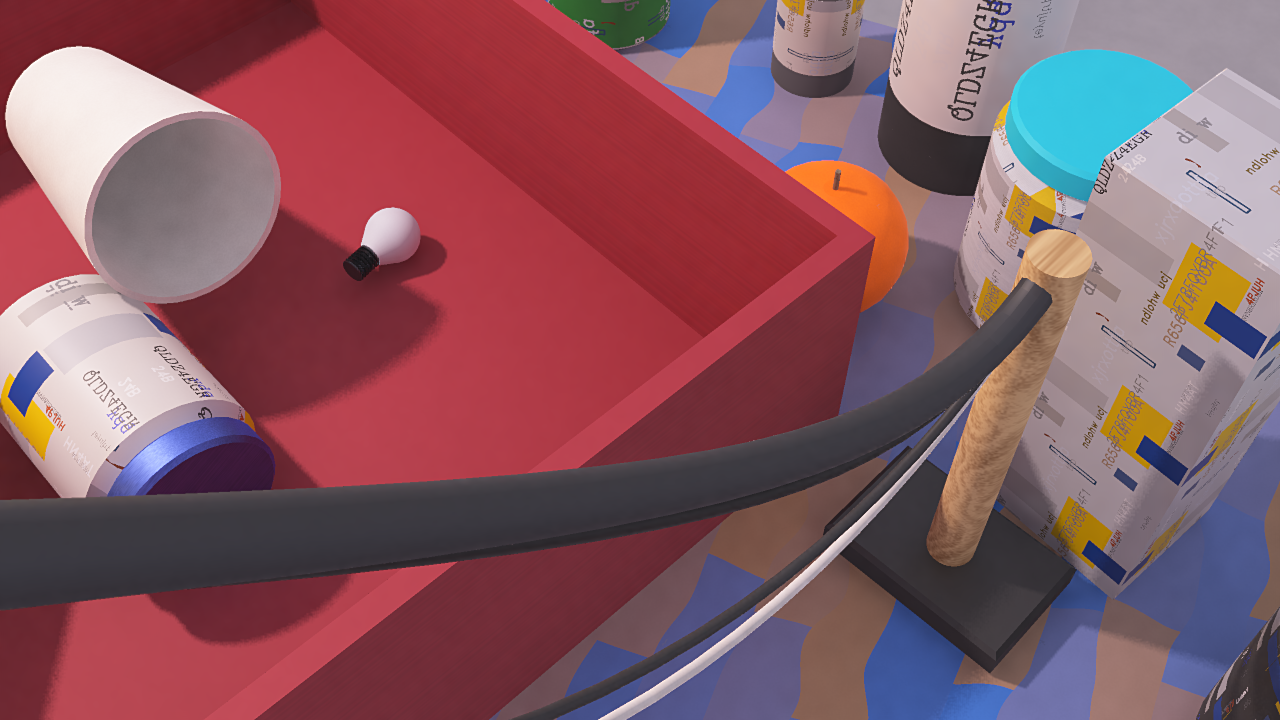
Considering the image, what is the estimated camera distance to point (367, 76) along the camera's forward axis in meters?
0.718

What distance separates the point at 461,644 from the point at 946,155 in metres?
0.344

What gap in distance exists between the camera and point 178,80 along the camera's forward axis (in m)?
0.716

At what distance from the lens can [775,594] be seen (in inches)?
21.35

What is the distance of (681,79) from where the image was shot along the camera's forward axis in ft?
2.369

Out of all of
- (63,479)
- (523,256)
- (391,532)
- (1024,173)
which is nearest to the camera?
(391,532)

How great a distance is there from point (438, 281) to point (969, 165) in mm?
257

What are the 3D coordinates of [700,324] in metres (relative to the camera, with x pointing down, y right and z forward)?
(-0.016, 0.027, 0.610)

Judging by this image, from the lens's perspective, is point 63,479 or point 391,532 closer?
point 391,532

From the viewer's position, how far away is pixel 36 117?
560 millimetres

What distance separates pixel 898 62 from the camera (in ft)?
2.115

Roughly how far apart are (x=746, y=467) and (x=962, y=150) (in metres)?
0.396

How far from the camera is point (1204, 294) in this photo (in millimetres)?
418

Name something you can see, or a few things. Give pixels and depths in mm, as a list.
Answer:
- box (1161, 338): 442 mm
- jar (119, 399): 505 mm

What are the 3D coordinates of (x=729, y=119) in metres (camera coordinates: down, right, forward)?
(-0.123, 0.046, 0.704)

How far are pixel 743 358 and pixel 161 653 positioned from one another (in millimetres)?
249

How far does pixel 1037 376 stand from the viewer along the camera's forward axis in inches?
17.13

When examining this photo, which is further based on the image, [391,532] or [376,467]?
[376,467]
